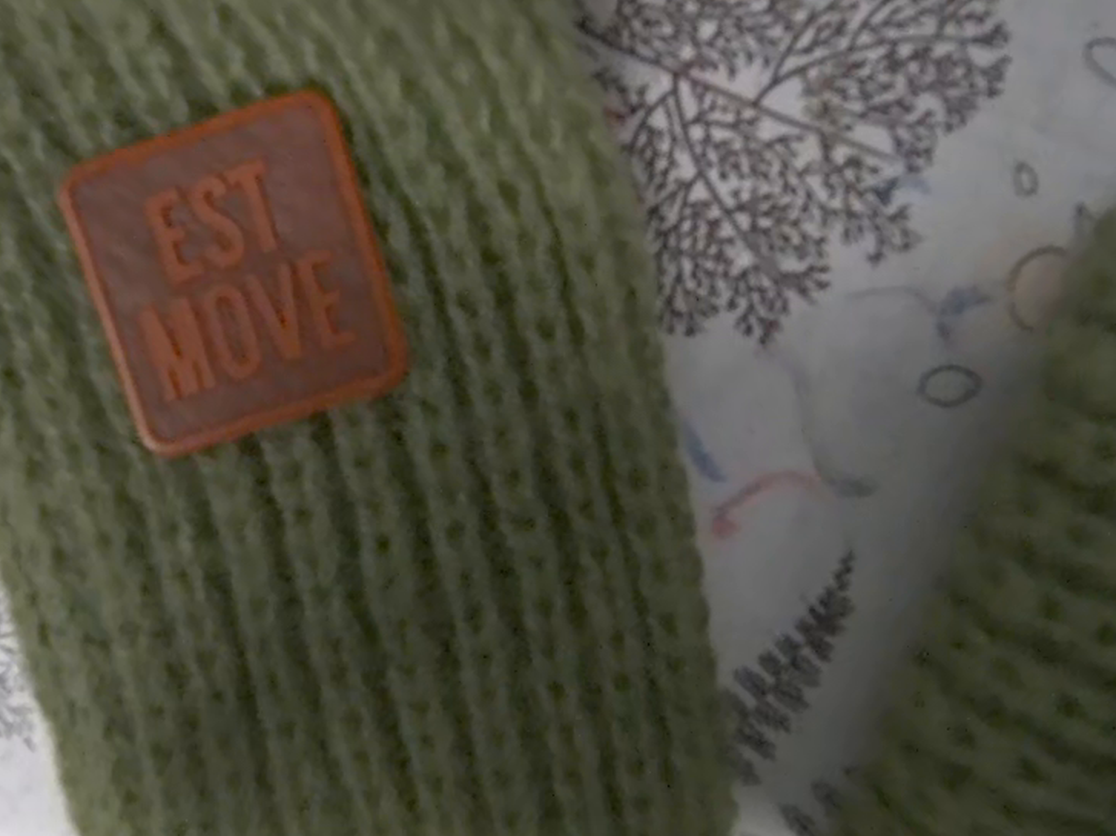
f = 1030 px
[request] The brown leather label width, in inches?
[reply] 1.1
[request] Tell me the distance from the camera to the brown leather label. (Unit: inches)
[reply] 4.0
